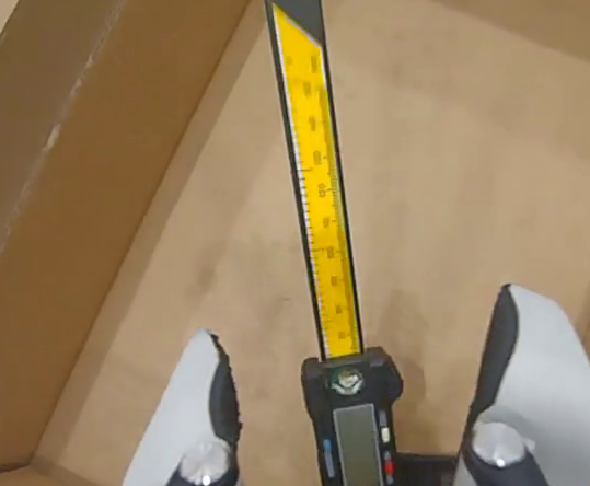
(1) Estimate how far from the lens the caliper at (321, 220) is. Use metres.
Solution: approx. 0.161 m
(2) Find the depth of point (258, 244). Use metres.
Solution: approx. 0.242 m
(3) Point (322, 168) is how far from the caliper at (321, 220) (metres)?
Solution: approx. 0.015 m
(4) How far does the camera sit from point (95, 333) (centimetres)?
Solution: approx. 24.1 cm
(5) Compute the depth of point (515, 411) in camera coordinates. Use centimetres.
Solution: approx. 8.6 cm
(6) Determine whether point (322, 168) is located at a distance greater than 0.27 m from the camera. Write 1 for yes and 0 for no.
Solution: 0
